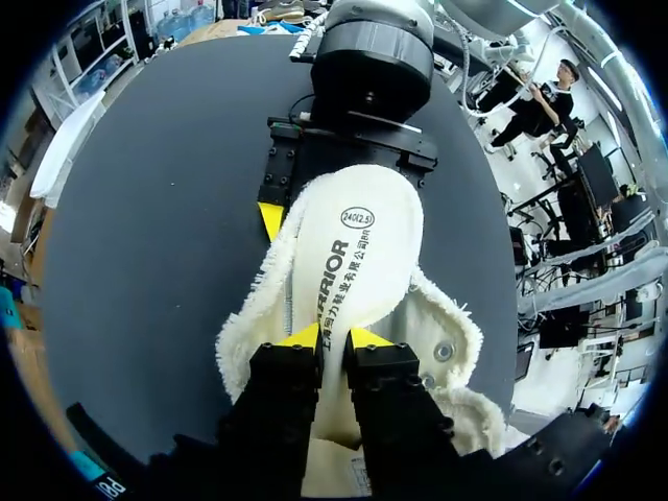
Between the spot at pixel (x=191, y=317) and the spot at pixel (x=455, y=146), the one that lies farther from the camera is the spot at pixel (x=455, y=146).
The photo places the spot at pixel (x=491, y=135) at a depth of one hundred sixty-nine centimetres.
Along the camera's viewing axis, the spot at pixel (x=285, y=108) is twenty-two centimetres out.
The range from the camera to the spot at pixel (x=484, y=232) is twenty-three centimetres.
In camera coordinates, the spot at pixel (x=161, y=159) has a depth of seventeen centimetres.
